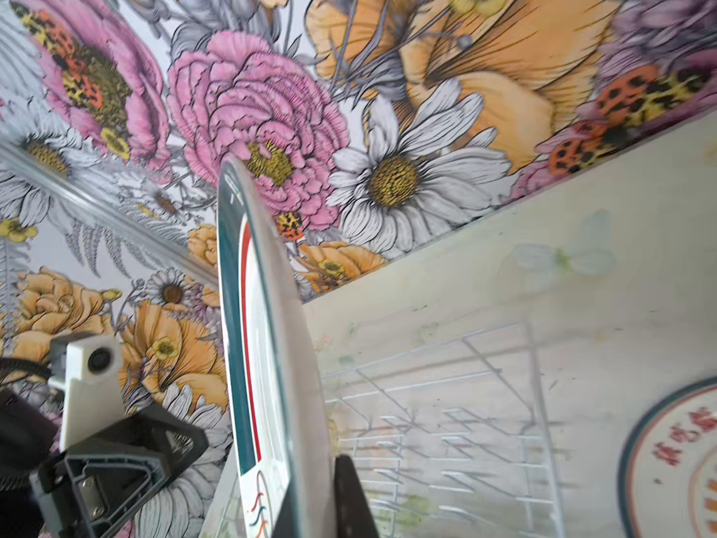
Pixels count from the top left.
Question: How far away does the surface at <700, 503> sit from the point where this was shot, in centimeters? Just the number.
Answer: 24

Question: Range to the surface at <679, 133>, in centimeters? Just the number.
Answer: 39

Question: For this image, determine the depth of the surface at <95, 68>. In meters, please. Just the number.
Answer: 0.51

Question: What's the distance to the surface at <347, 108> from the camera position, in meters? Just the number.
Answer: 0.48

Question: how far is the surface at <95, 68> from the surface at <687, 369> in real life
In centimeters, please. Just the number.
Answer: 82

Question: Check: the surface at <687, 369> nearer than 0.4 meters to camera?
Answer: Yep

